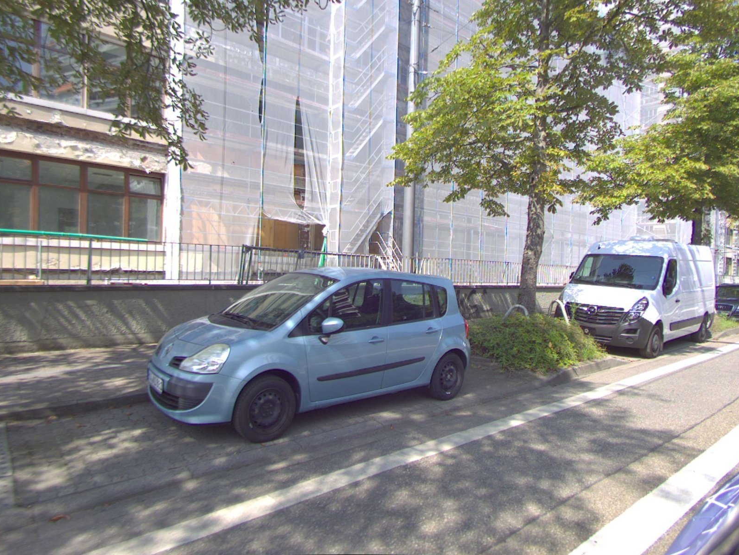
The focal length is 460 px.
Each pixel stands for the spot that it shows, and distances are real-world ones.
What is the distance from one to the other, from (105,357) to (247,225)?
12.4m

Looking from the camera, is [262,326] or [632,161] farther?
[632,161]

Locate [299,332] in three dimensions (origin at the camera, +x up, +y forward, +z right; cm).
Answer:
(-50, 437, -67)

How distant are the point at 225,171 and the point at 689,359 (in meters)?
15.8

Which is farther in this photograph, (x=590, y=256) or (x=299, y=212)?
(x=299, y=212)

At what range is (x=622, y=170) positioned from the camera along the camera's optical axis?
1490cm

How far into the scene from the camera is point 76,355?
22.0ft

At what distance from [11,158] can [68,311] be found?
1057 centimetres

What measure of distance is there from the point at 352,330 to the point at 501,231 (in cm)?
2596

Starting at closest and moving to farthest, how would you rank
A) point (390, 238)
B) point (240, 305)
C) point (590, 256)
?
point (240, 305)
point (590, 256)
point (390, 238)

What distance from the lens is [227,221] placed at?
16.4 metres

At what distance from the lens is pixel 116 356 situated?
6.77m

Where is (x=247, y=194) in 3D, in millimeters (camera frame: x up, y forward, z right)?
(2971, 16955, -4554)

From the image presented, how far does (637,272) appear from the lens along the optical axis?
11258mm

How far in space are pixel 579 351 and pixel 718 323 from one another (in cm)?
902

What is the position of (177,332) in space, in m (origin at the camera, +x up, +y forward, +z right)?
(-0.55, 4.73, -2.02)

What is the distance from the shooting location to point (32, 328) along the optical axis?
265 inches

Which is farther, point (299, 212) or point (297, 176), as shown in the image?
point (299, 212)

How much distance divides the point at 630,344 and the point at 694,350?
2165 mm

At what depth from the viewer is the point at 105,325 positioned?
24.2 feet

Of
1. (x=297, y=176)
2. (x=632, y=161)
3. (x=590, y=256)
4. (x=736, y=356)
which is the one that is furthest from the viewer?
(x=297, y=176)

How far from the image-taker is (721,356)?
942 cm

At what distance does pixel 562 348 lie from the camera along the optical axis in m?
7.85
